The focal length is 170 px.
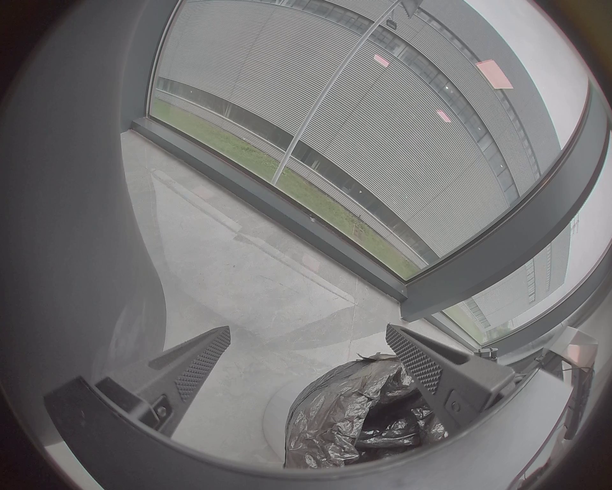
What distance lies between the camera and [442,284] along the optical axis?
46.1 centimetres

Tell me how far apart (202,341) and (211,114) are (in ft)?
2.07

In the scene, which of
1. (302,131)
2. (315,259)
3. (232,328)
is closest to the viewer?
(232,328)

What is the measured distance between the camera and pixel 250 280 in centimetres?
37.4

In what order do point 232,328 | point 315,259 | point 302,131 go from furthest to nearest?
point 315,259, point 302,131, point 232,328

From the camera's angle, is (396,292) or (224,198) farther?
(396,292)

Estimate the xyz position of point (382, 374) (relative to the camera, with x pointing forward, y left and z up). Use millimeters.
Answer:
(137, -80, -134)

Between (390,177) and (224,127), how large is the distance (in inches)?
21.12

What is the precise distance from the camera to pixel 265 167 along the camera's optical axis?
49.4 cm

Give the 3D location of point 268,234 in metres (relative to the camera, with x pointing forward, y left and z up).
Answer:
(0.474, 0.109, 0.035)

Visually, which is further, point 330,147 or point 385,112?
point 330,147

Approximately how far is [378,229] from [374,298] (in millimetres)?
251

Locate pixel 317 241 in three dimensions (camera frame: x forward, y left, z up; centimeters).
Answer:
(53.0, -3.6, 1.4)

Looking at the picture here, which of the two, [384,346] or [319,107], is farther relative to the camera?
[384,346]

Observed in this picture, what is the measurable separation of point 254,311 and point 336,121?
50.7cm

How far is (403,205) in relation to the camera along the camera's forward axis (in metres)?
0.47

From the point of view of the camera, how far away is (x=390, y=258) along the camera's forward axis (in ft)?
1.95

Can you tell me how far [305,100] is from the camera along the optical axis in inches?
13.44

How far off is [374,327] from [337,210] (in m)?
0.41

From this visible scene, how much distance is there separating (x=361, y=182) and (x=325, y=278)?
1.028ft

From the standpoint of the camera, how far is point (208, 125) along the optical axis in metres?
0.42

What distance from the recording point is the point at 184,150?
1.364 ft

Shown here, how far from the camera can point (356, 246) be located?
587 mm
